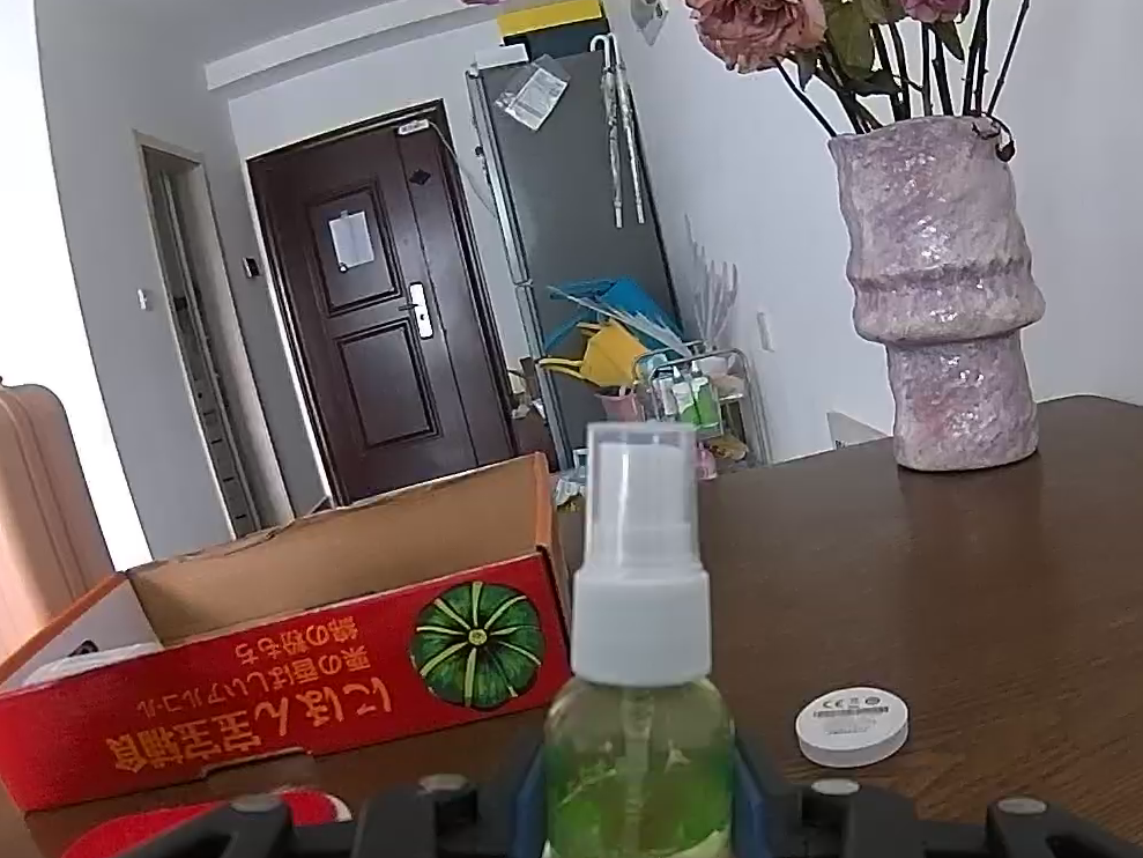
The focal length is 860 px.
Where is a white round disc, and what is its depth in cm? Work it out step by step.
Pixel: (853, 725)
Edge pixels: (794, 733), (910, 722)
Apparent span = sqrt((910 - 794)^2 + (733 - 722)^2) = 117 px
Actual span ≈ 4.1 cm
Depth = focal length * actual span / apparent span = 860 * 4.1 / 117 = 30.1 cm
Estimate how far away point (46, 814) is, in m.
0.356
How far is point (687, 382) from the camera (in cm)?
199.0
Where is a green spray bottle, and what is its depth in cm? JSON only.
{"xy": [639, 752], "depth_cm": 11.3}
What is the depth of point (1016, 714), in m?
0.285
